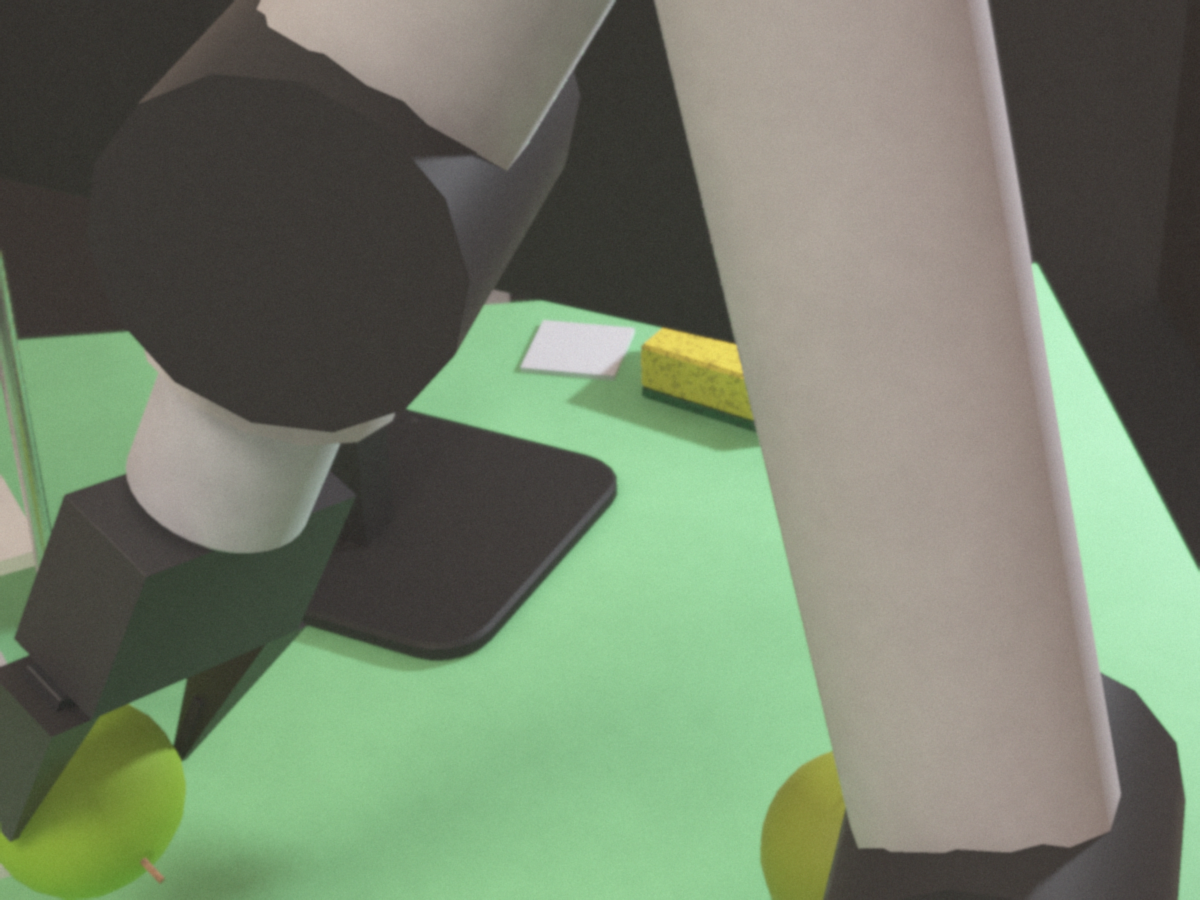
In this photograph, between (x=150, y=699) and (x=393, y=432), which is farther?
(x=393, y=432)

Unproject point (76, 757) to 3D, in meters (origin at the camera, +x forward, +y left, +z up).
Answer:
(0.822, 0.173, -0.102)

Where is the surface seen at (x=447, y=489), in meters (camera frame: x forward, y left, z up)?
(1.195, 0.073, -0.019)

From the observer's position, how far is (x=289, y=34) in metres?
0.647

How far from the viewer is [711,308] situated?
1028 mm

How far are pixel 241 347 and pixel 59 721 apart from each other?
16.1 cm

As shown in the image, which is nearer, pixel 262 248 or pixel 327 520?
pixel 262 248

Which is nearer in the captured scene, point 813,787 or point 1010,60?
point 813,787

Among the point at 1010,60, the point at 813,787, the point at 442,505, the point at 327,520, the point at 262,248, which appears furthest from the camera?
the point at 1010,60

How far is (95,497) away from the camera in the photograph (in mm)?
748

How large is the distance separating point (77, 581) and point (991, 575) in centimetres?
27.6

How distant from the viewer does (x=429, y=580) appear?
1132mm

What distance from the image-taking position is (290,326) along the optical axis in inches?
26.20

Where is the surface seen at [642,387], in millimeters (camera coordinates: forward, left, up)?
(1278, -22, 32)

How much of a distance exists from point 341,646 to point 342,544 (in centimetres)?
6.6

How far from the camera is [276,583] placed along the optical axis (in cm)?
79.7

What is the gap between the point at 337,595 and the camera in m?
1.125

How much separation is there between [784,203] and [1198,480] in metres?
2.337

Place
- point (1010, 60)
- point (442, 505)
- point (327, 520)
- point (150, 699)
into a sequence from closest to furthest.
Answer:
1. point (327, 520)
2. point (150, 699)
3. point (442, 505)
4. point (1010, 60)

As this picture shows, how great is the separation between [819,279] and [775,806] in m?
0.348

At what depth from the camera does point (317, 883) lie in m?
0.979

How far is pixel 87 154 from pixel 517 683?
1.048ft

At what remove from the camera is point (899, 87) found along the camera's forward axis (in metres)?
0.600
